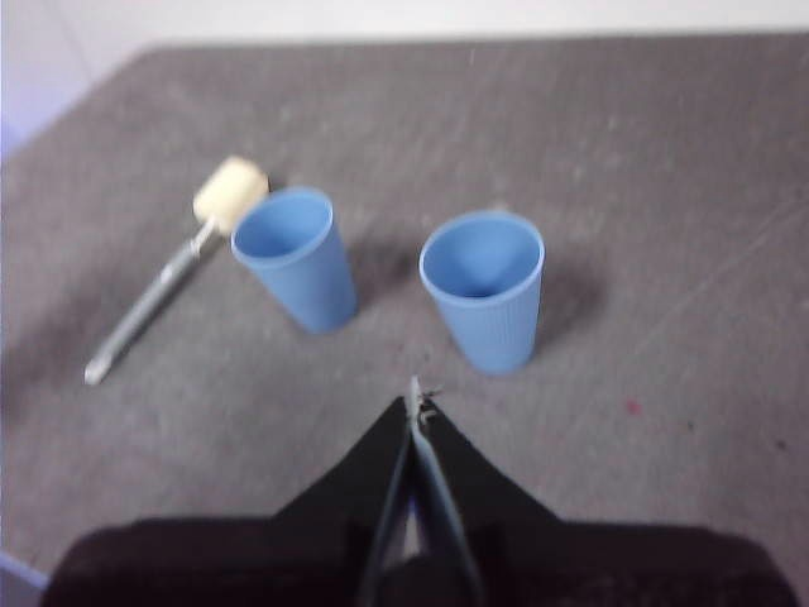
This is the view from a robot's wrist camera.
How far left or right should I steer the arm to line up with the cup at pixel (482, 259)? Roughly is fine. Reply in plain English.
Around 2in to the right.
How far forward until the jaws are level with the cup at pixel (482, 259)? Roughly is fine. Reply in plain English.
It's 11in.
